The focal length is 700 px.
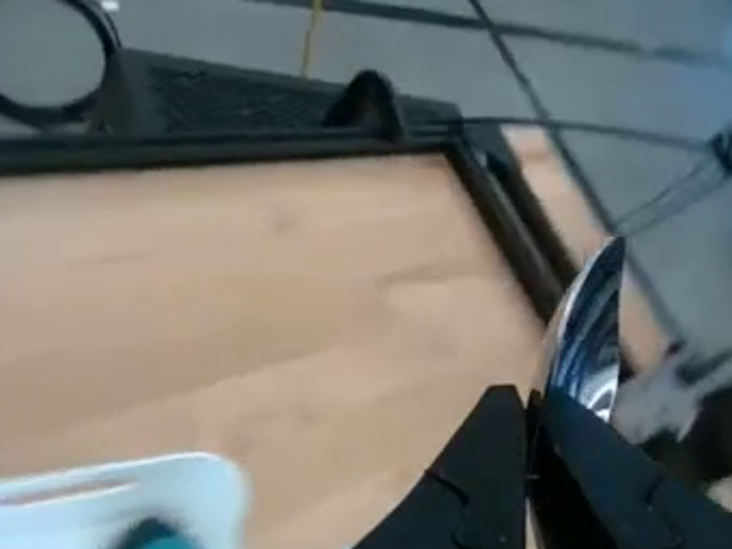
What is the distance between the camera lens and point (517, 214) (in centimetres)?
68.8

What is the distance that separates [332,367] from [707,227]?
272.0 centimetres

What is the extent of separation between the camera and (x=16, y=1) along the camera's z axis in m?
1.587

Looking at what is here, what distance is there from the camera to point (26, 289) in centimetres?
41.8

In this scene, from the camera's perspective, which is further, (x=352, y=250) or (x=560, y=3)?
(x=560, y=3)

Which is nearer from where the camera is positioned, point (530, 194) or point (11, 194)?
point (11, 194)

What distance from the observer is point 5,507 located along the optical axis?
30.2 centimetres

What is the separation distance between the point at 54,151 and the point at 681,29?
14.545 ft

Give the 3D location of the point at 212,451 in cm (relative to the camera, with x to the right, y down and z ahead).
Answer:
(-8.9, 10.4, 42.2)

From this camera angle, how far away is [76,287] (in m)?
0.432

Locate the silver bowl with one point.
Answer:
[586, 332]

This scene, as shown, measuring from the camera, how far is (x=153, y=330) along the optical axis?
442 millimetres

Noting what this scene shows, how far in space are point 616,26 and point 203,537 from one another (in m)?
3.727

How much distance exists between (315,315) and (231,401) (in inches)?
3.71

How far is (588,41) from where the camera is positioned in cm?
321.6

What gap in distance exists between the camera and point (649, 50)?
11.765ft

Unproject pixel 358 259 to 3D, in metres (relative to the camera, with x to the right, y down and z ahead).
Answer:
(-0.004, -0.012, 0.561)

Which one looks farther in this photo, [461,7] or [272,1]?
[461,7]
